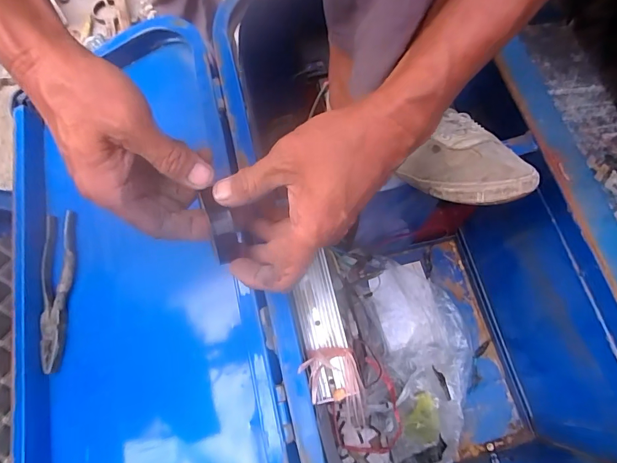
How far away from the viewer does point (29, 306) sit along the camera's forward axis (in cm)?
47.9

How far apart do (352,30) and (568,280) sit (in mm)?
335

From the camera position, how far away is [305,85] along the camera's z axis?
58.1 cm

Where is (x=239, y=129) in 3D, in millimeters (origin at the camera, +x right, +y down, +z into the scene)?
(-73, -108, 427)

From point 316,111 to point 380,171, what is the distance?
331 millimetres

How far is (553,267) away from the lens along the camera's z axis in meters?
0.433

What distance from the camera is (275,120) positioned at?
604 millimetres

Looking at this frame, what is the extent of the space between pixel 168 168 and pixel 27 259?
351mm

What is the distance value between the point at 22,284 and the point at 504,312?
0.632 m

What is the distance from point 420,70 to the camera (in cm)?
24.2

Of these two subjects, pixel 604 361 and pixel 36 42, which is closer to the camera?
pixel 36 42

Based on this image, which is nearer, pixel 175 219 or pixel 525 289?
pixel 175 219

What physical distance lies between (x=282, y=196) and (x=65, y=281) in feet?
1.074

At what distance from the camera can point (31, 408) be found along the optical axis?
1.445ft

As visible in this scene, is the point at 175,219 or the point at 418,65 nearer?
the point at 418,65

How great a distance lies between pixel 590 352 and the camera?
0.406 m

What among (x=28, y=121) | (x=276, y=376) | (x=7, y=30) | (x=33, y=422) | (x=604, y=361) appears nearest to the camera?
(x=7, y=30)

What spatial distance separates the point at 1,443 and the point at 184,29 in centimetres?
56.6

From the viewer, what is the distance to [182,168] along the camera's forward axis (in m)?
0.277

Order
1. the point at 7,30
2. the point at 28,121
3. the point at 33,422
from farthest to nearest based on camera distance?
the point at 28,121
the point at 33,422
the point at 7,30

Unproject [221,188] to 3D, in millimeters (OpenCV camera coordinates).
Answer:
(-61, -30, 281)

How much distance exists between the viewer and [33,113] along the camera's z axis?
0.578m

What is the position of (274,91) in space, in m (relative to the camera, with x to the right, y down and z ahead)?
(-0.051, -0.211, 0.604)
